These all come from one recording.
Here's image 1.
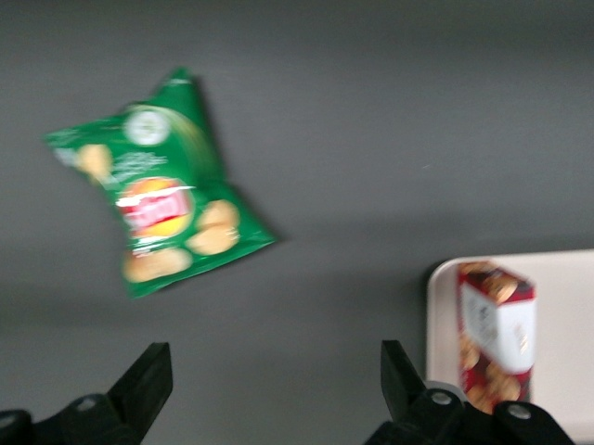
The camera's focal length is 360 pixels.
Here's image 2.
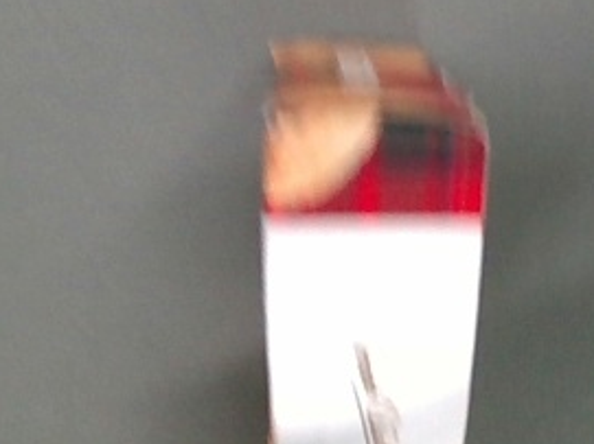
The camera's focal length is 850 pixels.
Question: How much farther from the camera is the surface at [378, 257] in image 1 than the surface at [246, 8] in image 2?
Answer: 19.7 cm

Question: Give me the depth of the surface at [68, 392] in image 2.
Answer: 27.7 cm

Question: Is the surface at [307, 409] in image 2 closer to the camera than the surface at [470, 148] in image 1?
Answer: Yes

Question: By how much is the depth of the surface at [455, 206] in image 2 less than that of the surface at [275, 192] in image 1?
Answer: 23.2 cm

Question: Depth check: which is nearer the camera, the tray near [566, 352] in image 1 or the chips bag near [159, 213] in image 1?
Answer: The chips bag

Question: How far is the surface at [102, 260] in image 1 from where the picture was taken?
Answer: 42.3 cm

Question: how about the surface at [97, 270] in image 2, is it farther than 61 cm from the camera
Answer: No

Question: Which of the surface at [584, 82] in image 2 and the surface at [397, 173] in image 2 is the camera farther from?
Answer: The surface at [584, 82] in image 2

